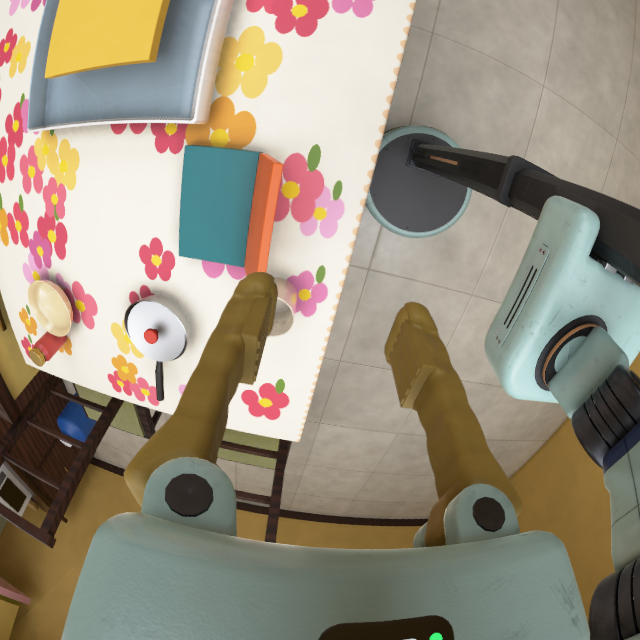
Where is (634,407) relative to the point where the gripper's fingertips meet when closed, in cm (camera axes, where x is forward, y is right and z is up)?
(4.0, 27.5, -7.9)

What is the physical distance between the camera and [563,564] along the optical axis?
0.03 m

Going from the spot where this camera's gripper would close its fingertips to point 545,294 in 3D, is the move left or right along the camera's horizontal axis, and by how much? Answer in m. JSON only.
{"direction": "right", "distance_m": 0.226}

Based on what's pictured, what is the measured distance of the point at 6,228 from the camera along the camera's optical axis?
22.04 inches

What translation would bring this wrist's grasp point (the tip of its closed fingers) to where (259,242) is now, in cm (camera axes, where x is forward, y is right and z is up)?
(30.5, -9.3, 11.1)

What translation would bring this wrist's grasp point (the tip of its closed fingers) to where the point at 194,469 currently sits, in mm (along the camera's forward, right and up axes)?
(-81, -31, -30)

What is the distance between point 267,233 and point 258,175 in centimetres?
12.9

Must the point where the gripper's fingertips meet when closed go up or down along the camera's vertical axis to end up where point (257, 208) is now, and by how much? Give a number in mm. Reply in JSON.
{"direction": "up", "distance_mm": 173}

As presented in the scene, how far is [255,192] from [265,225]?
0.389 feet

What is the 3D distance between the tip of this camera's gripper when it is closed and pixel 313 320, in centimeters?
55.2

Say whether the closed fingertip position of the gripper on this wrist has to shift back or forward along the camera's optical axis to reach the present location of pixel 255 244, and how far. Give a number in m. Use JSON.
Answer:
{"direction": "forward", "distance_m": 0.338}

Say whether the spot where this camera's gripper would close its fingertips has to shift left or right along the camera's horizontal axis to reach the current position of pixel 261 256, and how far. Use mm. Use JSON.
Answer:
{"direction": "left", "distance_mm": 89}

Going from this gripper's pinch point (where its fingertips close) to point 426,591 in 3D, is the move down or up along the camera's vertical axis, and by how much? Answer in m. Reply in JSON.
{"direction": "down", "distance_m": 0.039}

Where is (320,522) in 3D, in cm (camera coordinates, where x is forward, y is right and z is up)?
(278.0, 0.5, -206.1)

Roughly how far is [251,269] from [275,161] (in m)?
0.18

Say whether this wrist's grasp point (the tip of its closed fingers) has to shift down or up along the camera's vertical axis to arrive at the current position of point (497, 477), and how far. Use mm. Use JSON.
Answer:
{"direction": "down", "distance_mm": 42}

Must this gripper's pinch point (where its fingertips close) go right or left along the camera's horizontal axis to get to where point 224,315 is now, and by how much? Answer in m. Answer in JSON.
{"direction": "left", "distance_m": 0.039}

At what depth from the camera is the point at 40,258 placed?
0.61 m

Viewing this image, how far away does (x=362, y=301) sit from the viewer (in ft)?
4.96

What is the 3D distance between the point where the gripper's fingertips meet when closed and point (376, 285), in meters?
1.36
